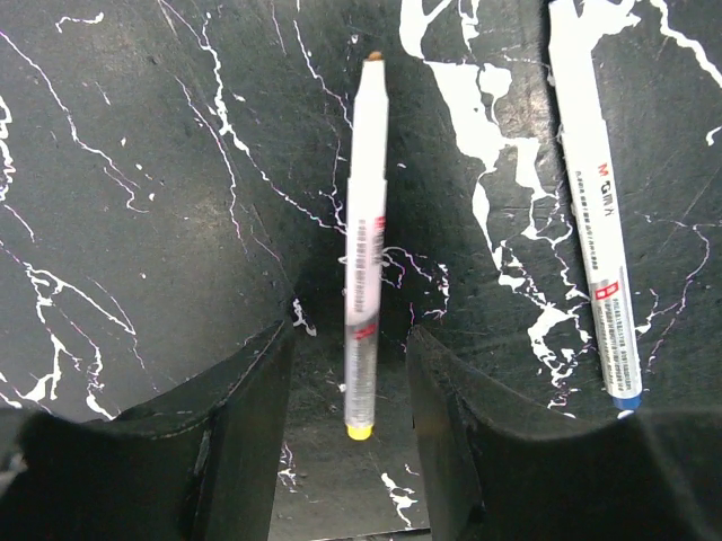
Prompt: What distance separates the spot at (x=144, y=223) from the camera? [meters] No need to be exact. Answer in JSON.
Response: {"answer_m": 0.14}

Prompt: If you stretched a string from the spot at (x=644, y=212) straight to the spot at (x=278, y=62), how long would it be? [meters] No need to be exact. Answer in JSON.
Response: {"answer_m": 0.11}

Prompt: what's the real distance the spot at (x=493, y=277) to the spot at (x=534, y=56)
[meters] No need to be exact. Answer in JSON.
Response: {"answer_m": 0.06}

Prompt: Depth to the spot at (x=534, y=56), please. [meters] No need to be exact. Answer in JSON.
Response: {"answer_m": 0.11}

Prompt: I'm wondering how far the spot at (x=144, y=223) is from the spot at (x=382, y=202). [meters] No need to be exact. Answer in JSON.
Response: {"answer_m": 0.07}

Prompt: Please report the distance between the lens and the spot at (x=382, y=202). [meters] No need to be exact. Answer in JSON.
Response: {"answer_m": 0.12}

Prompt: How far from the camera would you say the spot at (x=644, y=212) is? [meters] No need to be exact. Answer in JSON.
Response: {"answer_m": 0.12}

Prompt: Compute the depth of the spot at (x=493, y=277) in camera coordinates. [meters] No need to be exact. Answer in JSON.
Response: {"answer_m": 0.14}

